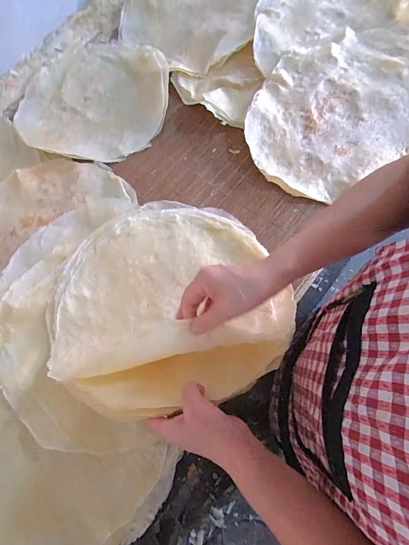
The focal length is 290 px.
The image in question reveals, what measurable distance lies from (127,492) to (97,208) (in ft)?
1.493

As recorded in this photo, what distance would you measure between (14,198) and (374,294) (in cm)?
63.2

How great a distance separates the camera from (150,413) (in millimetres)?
332

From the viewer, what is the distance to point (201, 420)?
0.288 m

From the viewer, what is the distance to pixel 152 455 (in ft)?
1.307

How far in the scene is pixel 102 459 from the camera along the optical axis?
39.3 centimetres

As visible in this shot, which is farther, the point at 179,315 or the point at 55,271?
the point at 55,271

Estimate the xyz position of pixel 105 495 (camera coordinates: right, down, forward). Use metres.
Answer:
(-0.129, 0.289, 0.380)

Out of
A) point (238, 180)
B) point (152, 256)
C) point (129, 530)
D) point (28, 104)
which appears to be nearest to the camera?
point (129, 530)

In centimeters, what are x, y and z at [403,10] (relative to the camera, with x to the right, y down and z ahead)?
(41.2, -54.1, 60.5)

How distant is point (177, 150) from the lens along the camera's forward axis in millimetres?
607

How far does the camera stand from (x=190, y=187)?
1.837 ft

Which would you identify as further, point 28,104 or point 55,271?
point 28,104

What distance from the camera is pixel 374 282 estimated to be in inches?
10.93

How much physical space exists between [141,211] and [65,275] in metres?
0.173

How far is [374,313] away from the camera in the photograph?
9.99 inches

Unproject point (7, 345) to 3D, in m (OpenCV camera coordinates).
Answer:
(-0.308, 0.114, 0.459)

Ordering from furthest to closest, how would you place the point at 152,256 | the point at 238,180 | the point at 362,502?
1. the point at 238,180
2. the point at 152,256
3. the point at 362,502

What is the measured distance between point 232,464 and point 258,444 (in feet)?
0.107

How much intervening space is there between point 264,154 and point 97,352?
458 mm

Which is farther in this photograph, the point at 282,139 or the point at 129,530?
the point at 282,139

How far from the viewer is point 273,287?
0.297 m

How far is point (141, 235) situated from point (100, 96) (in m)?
0.383
